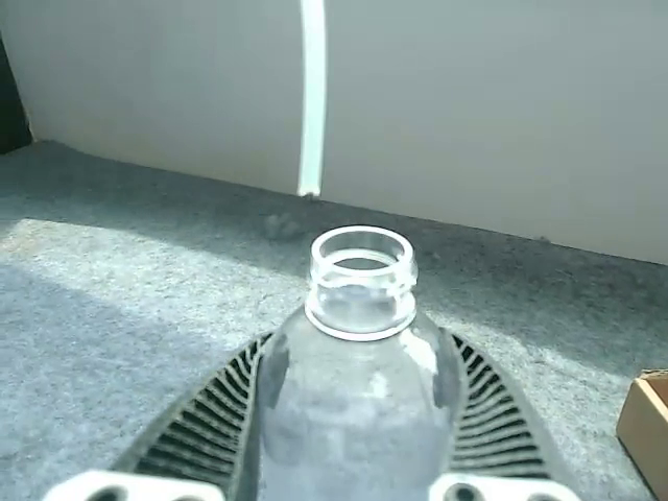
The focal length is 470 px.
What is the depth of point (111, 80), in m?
0.580
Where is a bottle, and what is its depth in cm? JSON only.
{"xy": [360, 386], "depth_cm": 9.4}
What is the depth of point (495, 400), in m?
0.095
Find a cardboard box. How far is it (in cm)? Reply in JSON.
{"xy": [643, 418], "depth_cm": 23.6}
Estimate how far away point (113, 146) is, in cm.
63.1
